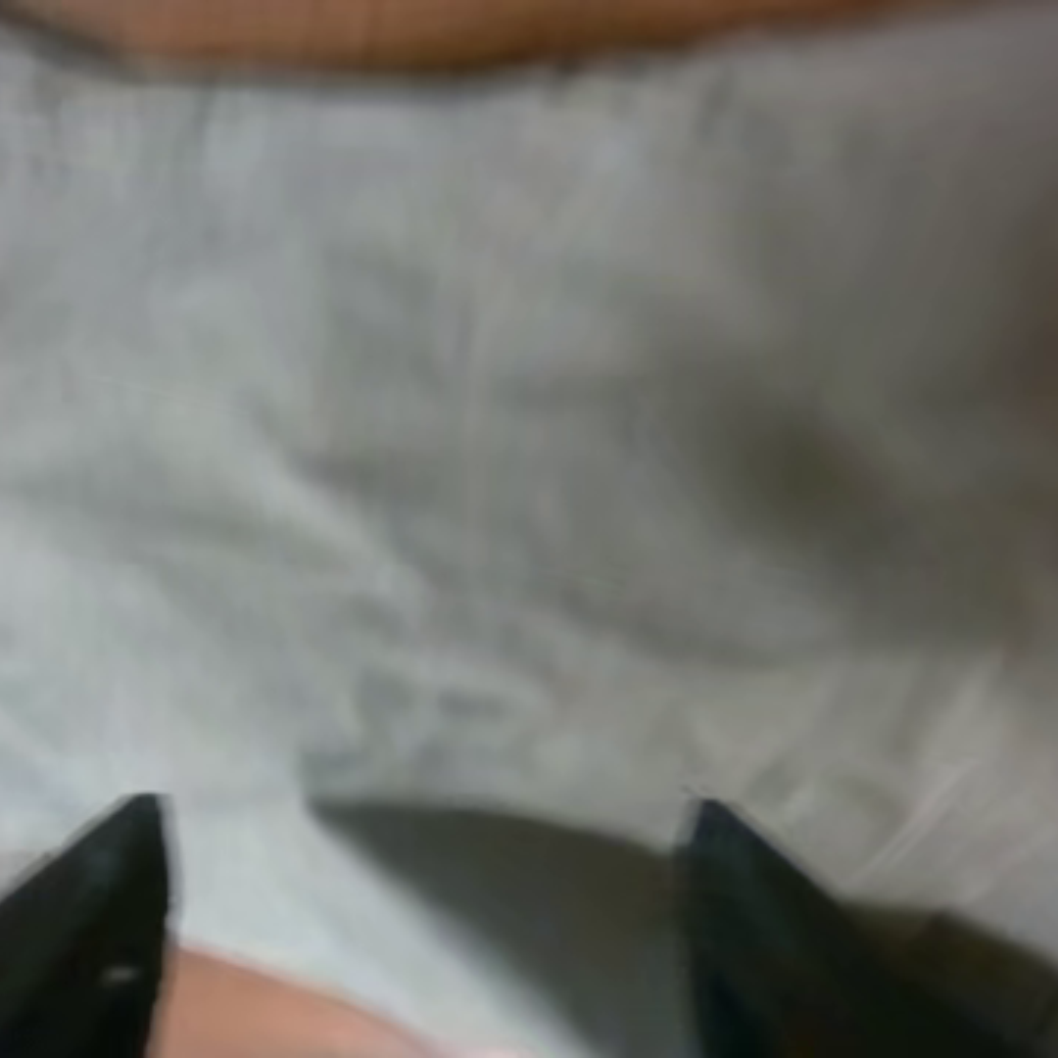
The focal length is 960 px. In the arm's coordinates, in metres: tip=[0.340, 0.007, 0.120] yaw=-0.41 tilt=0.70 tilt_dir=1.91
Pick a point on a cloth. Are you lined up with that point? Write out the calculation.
Cloth: pixel (571, 665)
Going straight down, the gripper lands at: (730, 719)
Offset right in the picture ≈ -0.038 m
Offset up in the picture ≈ 0.011 m
Picture right, in the arm's axes = (cos(yaw), sin(yaw)) = (cos(-0.41), sin(-0.41)) = (0.917, -0.399)
Picture up, in the arm's axes = (-sin(yaw), cos(yaw)) = (0.399, 0.917)
Move = offset right * picture right + offset up * picture up = -0.038 * (0.917, -0.399) + 0.011 * (0.399, 0.917) = (-0.030, 0.025) m
Goal = tip + move = (0.340, 0.007) + (-0.030, 0.025) = (0.310, 0.032) m
Length of the move = sqrt((-0.030)^2 + 0.025^2) = 0.039 m
Lined up (within 0.02 m)? 0.039 >= 0.02, so no
